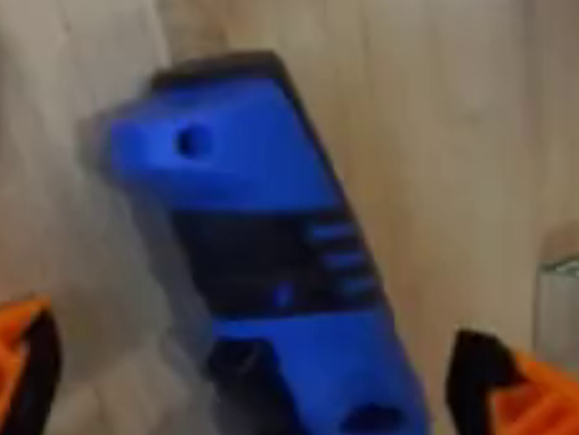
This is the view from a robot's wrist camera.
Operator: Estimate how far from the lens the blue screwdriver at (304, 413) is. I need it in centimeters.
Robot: ~20.7 centimeters
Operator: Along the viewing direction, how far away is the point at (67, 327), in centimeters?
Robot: ~20.1 centimeters
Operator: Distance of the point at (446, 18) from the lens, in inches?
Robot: ~10.7 inches
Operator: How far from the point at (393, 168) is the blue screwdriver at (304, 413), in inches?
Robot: ~3.4 inches
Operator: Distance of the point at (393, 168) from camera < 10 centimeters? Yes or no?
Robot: no
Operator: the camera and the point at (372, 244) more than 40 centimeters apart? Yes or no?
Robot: no
